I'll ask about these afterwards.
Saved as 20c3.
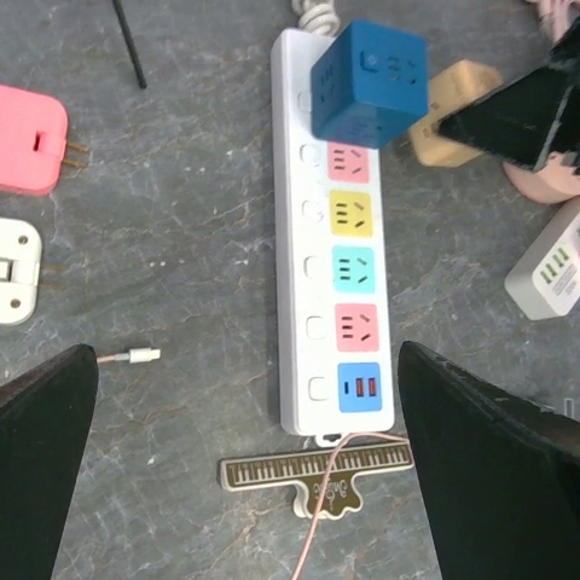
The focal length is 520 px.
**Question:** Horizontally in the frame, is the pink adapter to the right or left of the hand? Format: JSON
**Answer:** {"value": "left"}

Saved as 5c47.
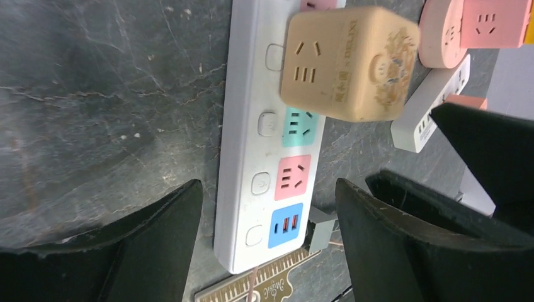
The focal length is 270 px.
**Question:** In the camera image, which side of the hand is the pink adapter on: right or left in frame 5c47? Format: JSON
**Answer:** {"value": "right"}

